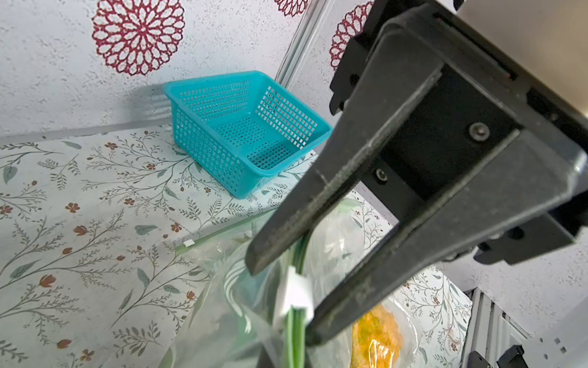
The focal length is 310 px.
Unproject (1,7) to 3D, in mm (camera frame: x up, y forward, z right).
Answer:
(207, 377, -367)

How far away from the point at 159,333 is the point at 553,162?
413 mm

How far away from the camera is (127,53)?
0.533 metres

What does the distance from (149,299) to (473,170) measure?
413mm

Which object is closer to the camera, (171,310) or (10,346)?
(10,346)

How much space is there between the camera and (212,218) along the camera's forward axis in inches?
20.86

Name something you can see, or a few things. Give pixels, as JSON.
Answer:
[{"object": "slider", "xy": [294, 293]}]

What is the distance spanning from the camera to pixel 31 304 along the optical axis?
33.7 cm

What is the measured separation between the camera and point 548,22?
0.085 metres

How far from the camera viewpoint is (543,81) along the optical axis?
3.68 inches

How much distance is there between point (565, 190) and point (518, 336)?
85.2 cm

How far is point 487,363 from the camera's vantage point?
0.597 metres

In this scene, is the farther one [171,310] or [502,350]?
[502,350]

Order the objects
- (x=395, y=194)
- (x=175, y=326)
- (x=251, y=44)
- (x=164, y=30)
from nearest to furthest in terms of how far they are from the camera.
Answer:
(x=395, y=194) → (x=175, y=326) → (x=164, y=30) → (x=251, y=44)

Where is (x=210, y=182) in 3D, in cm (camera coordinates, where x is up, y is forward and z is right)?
(0.2, 58.5, -16.1)

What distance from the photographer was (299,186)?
0.321ft

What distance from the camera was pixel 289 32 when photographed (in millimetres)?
803

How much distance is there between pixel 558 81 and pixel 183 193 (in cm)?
52.5
